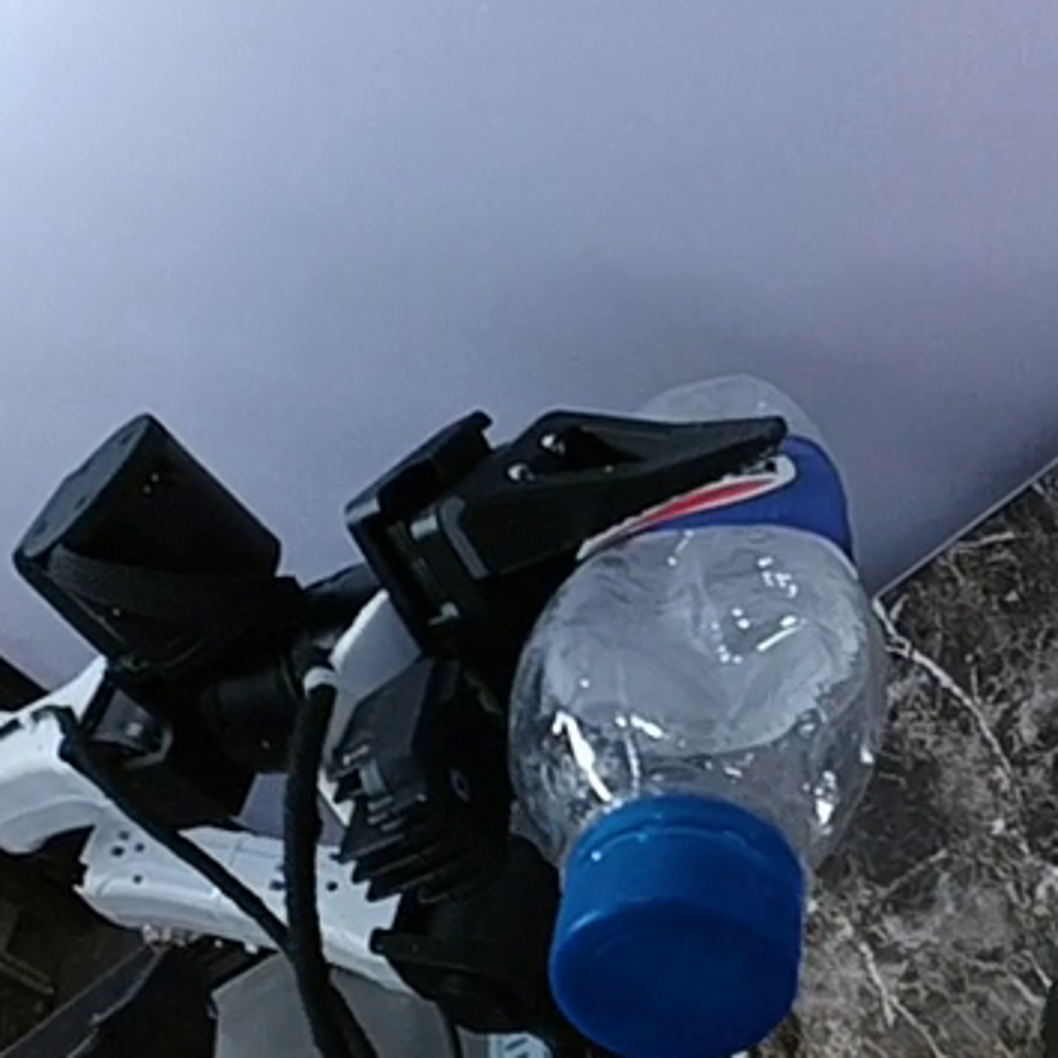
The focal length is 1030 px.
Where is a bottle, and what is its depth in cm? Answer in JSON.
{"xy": [700, 673], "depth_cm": 14.9}
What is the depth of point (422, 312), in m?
0.529
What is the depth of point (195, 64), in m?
0.445
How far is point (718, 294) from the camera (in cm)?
54.7
